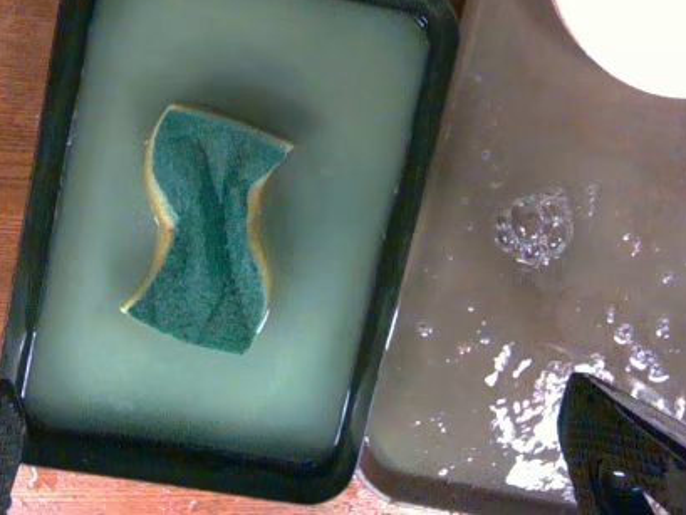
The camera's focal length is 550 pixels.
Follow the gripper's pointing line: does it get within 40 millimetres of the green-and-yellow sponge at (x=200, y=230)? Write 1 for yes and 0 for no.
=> 0
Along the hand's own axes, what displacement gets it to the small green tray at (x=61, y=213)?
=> 125 millimetres left; 56 millimetres down; 190 millimetres forward.
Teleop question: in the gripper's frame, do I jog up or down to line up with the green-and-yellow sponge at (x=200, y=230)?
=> Down.
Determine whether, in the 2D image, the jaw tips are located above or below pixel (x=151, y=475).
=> Above.
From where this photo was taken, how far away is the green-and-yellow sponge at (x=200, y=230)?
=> 275 millimetres.
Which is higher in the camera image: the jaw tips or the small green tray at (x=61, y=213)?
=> The small green tray at (x=61, y=213).
